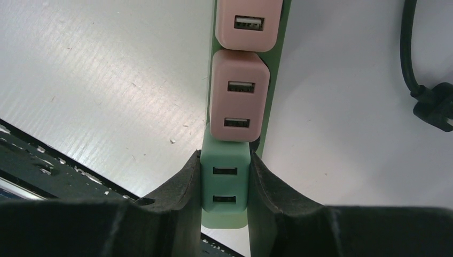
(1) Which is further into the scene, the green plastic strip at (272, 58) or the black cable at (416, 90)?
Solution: Of the green plastic strip at (272, 58) and the black cable at (416, 90), the one farther from the camera is the black cable.
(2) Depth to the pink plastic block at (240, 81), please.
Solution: The estimated depth of the pink plastic block at (240, 81) from the camera is 10.6 centimeters.
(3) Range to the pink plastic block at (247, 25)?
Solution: The distance from the camera to the pink plastic block at (247, 25) comes out to 9.7 centimeters.
